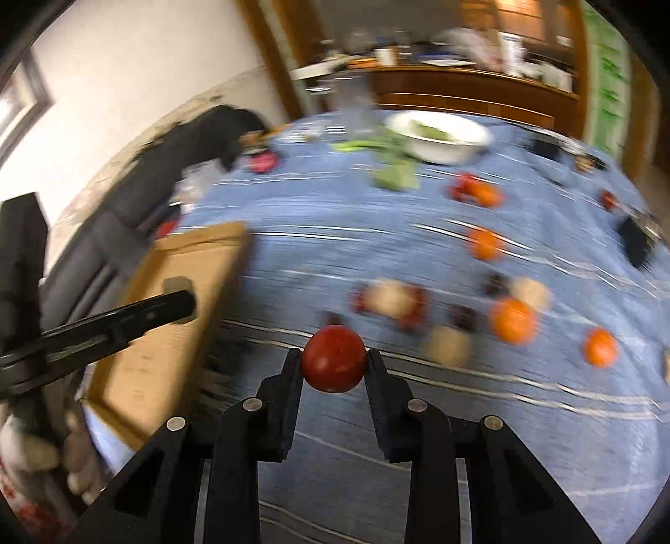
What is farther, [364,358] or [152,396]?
[152,396]

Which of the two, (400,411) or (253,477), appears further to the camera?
(400,411)

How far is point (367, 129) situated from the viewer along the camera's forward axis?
40.3 centimetres

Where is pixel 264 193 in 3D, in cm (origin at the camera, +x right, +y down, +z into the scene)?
(-11.7, -16.9, 41.9)

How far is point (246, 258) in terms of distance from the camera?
1.051ft

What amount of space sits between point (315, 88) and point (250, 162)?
19.7cm

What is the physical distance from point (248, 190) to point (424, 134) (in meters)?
0.331

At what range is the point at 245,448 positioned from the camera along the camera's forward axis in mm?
55

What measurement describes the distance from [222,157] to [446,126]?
43.74 inches

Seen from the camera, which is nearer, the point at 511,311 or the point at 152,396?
the point at 511,311

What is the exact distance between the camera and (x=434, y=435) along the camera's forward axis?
0.194 feet

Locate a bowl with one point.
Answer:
[440, 138]

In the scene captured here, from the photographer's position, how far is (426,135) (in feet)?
1.091

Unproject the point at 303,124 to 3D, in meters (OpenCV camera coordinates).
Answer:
(-0.072, -0.444, 0.587)

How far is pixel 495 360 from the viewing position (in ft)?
0.560

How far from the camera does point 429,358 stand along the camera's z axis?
191 millimetres

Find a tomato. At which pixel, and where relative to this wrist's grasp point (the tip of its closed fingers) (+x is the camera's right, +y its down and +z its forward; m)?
(334, 364), offset (0.000, -0.004, -0.023)

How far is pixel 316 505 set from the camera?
14.3 centimetres

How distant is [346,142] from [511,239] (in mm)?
347
